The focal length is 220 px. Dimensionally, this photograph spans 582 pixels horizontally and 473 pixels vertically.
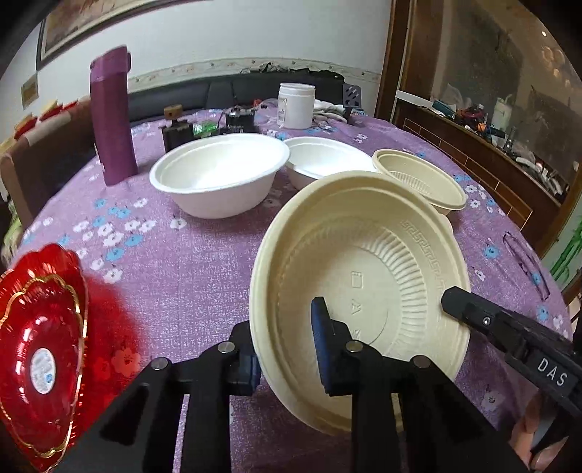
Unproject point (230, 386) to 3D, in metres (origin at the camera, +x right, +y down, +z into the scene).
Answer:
(-0.020, 0.049, 0.064)

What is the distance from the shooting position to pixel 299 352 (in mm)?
107

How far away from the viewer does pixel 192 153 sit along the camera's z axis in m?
0.248

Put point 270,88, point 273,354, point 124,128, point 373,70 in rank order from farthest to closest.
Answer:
point 373,70, point 270,88, point 124,128, point 273,354

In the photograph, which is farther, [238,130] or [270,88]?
[270,88]

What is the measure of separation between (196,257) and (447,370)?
211mm

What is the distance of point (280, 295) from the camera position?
113 millimetres

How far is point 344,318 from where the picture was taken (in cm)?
13.2

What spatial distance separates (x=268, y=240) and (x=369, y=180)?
7.3cm

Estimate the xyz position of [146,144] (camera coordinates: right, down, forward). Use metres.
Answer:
(-0.322, -0.223, 0.386)

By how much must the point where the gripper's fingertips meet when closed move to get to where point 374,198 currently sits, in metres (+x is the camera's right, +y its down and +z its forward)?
(0.053, -0.064, 0.001)

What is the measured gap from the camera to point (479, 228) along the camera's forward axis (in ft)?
0.820

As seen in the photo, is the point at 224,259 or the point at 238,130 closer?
the point at 224,259

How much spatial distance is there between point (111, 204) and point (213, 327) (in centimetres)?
24.1

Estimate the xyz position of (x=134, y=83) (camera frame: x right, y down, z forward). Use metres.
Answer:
(-1.163, -1.205, 1.021)

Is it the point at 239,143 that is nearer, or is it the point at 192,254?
the point at 192,254

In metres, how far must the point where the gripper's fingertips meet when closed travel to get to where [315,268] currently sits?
0.026

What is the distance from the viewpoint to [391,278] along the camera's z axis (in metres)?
0.146

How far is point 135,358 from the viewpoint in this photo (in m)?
0.114

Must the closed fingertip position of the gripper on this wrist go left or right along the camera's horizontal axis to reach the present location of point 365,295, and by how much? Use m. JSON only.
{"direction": "right", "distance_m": 0.050}

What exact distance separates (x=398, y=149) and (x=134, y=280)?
52.7 centimetres

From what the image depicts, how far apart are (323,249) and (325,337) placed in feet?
0.203

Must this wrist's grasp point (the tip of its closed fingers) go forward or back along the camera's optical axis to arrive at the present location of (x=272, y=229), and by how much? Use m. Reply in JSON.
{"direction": "back", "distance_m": 0.037}

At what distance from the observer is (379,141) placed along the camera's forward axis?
1.503 ft

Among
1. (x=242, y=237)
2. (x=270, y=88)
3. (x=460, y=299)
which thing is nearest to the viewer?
(x=460, y=299)

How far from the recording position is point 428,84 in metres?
1.030

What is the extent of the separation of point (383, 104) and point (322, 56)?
1.986ft
